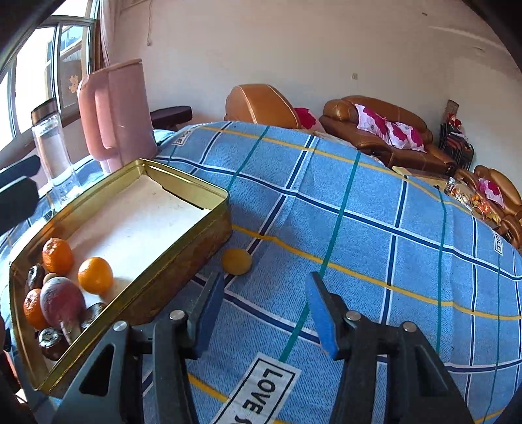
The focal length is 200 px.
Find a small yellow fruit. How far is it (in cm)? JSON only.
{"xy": [237, 261], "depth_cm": 18.1}
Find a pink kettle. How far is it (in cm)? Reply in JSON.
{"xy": [114, 111], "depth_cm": 23.3}
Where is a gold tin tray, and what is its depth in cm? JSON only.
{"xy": [183, 261], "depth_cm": 15.9}
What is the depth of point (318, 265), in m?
0.20
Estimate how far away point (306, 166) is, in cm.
26.9
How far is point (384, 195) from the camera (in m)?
0.23
